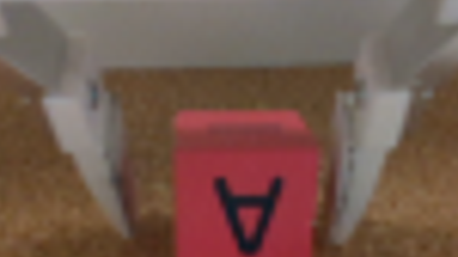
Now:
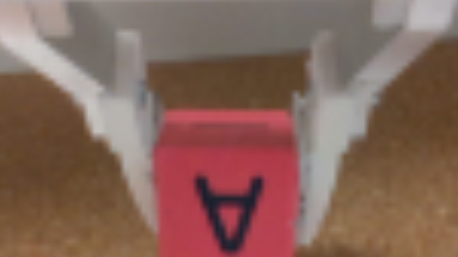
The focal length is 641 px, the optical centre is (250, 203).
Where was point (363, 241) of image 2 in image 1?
[415, 244]
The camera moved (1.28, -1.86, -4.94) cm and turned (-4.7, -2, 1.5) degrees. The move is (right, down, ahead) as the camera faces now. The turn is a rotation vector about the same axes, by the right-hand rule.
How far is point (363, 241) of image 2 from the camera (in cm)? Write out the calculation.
Same point in image 1: (415, 244)
Lens distortion: small
Without the rotation = (415, 244) rotated by (4.7, 2, -1.5) degrees = (439, 187)
Parallax in x = 439 - 363 = 76 px
Pixels from centre = 439 - 250 = 189 px
Depth = (focal length × move right - pixels from centre × move ahead) / parallax = (641 × 1.28 - 189 × (-4.94)) / 76 = (820.48 - (-933.66)) / 76 = 1754.14 / 76 = 23.1 cm
